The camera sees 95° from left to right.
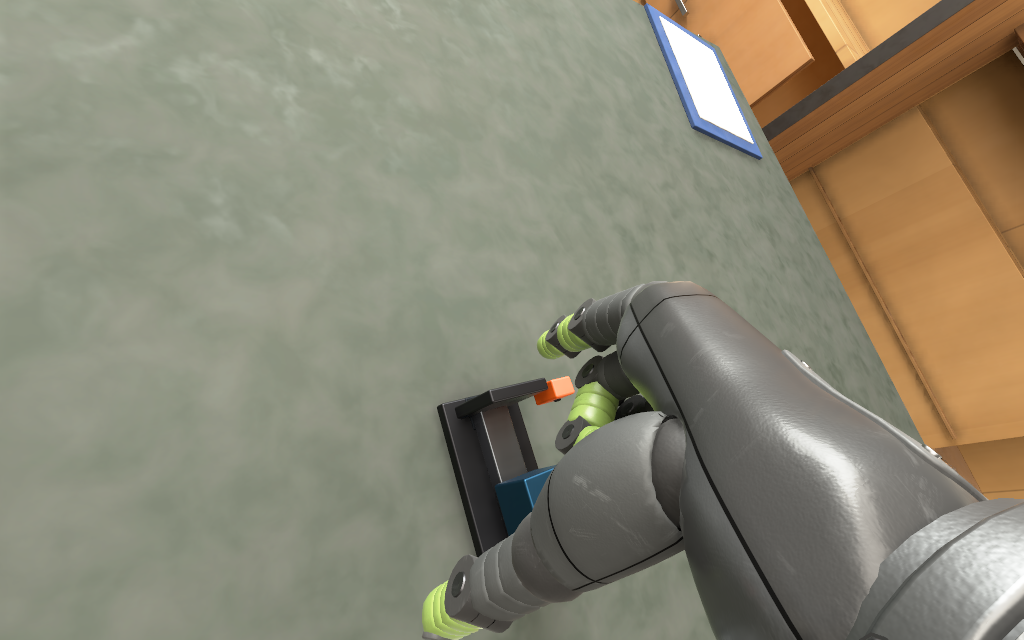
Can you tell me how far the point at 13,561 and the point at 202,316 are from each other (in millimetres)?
162

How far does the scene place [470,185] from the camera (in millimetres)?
541

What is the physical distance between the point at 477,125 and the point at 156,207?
1.198ft

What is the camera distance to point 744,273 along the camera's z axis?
0.855 meters

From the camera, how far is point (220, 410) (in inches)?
12.60

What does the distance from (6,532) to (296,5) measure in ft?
1.681

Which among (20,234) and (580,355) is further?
(580,355)

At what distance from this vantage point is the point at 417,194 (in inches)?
19.33

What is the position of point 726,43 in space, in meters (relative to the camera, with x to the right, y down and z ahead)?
(0.712, -0.918, 1.551)

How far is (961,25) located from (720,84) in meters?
0.632

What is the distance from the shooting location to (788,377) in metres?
0.090

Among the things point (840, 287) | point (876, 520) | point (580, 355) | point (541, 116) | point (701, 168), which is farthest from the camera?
point (840, 287)

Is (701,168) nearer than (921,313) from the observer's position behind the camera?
Yes

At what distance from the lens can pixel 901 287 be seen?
161.5cm

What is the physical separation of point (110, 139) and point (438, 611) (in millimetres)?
407

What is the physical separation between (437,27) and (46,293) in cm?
53.0

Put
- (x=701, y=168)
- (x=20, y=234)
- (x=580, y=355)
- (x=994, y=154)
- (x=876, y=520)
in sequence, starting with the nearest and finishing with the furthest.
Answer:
1. (x=876, y=520)
2. (x=20, y=234)
3. (x=580, y=355)
4. (x=701, y=168)
5. (x=994, y=154)

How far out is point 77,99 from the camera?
343mm

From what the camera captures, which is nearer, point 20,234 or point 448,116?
point 20,234

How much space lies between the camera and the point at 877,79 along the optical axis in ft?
4.251

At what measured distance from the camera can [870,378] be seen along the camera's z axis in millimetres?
1006

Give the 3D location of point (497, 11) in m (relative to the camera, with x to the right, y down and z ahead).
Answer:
(-0.022, -0.474, 0.719)

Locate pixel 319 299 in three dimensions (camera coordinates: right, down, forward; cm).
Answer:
(-16.0, -1.7, 38.9)
